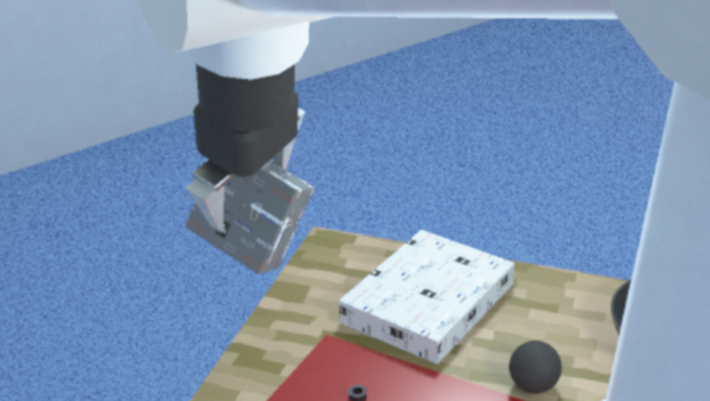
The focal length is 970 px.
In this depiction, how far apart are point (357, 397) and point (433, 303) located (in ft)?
0.532

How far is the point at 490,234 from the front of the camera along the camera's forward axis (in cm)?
274.1

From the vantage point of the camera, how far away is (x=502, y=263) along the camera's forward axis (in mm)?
1225

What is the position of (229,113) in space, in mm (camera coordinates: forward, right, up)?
(660, -83, 58)

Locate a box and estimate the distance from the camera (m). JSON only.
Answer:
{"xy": [257, 217], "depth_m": 0.763}

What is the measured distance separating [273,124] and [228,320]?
1.835 m

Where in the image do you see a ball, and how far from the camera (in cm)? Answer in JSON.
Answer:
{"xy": [535, 367], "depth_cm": 103.6}

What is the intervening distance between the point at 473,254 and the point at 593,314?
0.564 feet

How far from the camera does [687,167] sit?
0.285m

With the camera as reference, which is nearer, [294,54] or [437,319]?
[294,54]

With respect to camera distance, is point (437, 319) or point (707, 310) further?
point (437, 319)

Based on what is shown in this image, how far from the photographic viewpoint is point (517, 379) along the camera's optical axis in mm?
1050

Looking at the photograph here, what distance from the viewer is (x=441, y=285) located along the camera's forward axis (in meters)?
1.191

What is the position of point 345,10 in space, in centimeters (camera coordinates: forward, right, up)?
(47.3, -0.4, 9.1)

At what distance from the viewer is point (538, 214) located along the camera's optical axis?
2.824 metres

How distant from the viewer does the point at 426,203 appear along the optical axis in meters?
2.896

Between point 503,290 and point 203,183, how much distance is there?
24.10 inches

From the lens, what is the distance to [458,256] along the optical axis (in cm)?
124.2
